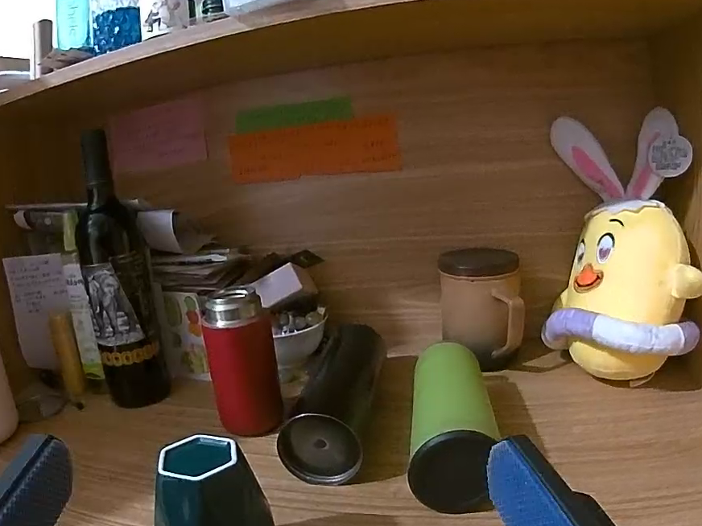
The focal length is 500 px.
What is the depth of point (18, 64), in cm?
54.9
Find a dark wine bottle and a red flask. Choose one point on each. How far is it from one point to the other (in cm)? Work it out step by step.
Dark wine bottle: pixel (109, 244), depth ~ 47.8 cm
Red flask: pixel (235, 321), depth ~ 41.2 cm
Difference in the image plane ~ 15.2 cm
Depth difference = 47.8 - 41.2 = 6.6 cm
Distance = sqrt(difference in the image plane**2 + depth difference**2) = sqrt(15.2**2 + 6.6**2) = 16.6 cm
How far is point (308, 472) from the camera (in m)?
0.36
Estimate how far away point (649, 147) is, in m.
0.39
